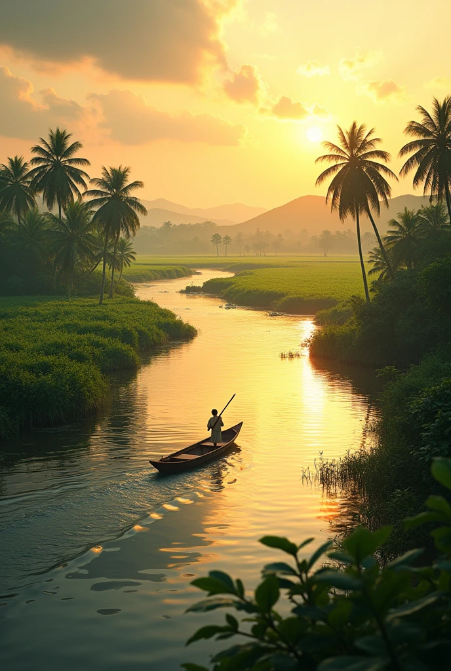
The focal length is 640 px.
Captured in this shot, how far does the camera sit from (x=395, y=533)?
13.6m

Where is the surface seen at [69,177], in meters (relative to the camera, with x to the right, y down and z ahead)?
(-16.54, -16.75, 68.06)

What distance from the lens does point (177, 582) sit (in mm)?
12477

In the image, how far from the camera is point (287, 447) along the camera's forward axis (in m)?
22.2

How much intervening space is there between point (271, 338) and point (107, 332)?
13.1 m

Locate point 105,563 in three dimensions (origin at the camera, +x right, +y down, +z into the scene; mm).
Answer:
(-2495, 4726, 13344)

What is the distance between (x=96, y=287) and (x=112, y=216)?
1799 cm

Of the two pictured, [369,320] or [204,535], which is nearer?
[204,535]

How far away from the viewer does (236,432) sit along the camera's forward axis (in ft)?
73.8

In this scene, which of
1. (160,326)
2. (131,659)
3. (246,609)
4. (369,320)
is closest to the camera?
(246,609)

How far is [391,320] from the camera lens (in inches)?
1483

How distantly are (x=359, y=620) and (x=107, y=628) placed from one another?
9.71 metres

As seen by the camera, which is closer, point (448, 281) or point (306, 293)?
point (448, 281)

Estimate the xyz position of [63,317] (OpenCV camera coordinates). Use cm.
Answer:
(-1177, -131, 4684)

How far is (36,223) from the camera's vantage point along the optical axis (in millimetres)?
75562

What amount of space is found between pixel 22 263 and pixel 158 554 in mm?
66501

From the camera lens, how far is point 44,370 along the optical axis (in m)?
27.6

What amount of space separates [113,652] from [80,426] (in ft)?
51.0

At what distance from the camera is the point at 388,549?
13164mm

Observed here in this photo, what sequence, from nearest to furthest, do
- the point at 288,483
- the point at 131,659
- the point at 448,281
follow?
the point at 131,659, the point at 288,483, the point at 448,281

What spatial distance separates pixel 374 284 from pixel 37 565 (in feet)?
124

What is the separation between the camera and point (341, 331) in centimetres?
4212
